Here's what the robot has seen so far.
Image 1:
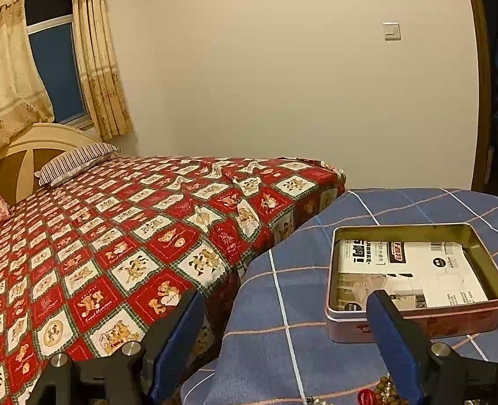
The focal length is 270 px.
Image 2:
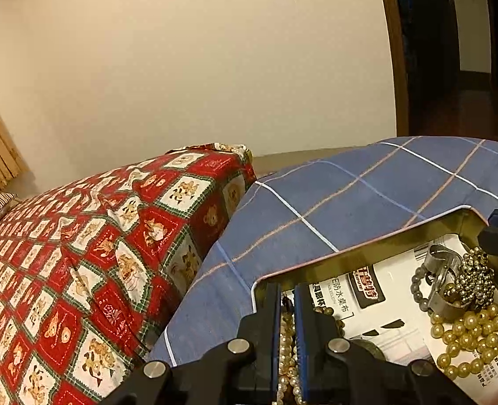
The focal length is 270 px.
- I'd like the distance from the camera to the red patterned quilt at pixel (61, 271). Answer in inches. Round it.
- 15 inches from the camera.
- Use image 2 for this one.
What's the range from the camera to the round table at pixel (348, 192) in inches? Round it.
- Estimated at 12 inches.
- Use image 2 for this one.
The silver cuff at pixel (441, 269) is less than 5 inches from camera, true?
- no
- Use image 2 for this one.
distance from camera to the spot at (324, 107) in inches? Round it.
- Somewhere near 49 inches.
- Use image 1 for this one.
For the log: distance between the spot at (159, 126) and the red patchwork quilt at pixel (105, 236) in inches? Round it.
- Close to 81 inches.
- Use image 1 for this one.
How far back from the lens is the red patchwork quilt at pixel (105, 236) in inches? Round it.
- 23 inches, roughly.
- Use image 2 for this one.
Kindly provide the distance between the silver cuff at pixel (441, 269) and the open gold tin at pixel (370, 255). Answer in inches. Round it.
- Looks like 2 inches.
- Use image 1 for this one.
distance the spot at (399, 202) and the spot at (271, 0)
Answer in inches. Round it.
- Somewhere around 61 inches.
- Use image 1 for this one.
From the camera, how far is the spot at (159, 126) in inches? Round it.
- I'd estimate 95 inches.
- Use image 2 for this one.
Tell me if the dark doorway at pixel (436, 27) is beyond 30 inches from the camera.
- yes
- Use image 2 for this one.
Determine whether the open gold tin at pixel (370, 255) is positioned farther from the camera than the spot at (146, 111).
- no
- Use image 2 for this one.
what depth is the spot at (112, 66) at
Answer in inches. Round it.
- About 54 inches from the camera.
